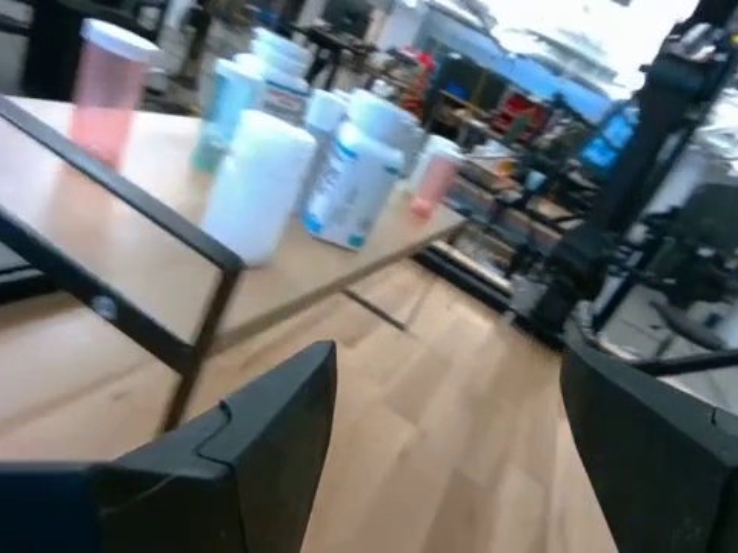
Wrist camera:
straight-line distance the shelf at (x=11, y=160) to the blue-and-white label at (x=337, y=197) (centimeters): 14
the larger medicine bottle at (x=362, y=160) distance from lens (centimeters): 27
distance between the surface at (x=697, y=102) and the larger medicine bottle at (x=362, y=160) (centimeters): 55
